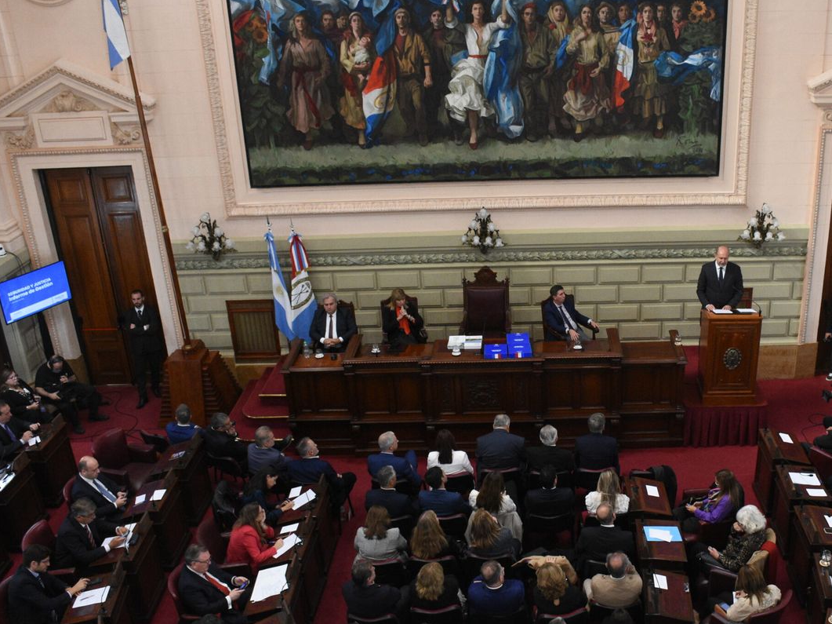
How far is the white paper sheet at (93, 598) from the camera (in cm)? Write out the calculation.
Endpoints: (72, 608), (110, 586)
Real size ~ 36.9 cm
Size in the image = sqrt((110 - 72)**2 + (608 - 586)**2) = 44 px
Focal length ~ 890 px
Depth = focal length * real size / size in the image = 890 * 36.9 / 44 = 746.4 cm
